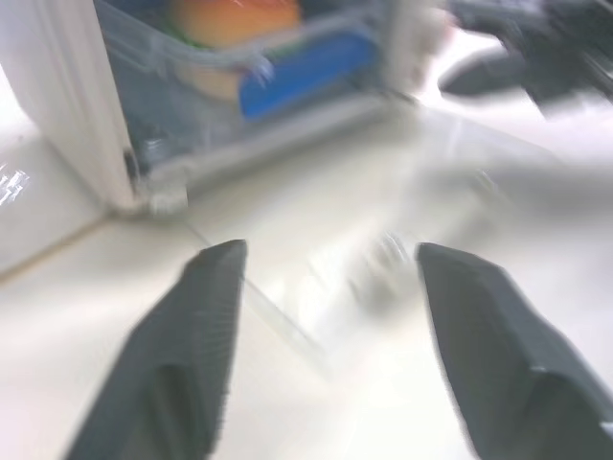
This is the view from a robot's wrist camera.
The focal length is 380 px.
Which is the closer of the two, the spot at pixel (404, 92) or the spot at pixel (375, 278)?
the spot at pixel (375, 278)
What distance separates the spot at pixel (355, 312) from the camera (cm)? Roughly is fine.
19 centimetres
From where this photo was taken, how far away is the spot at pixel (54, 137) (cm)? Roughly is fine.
25 centimetres
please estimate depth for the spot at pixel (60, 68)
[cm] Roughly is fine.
18 centimetres
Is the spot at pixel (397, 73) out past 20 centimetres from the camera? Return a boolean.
true
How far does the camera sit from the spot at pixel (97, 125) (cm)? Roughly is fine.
18 centimetres
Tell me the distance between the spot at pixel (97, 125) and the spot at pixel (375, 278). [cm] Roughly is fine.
16 centimetres
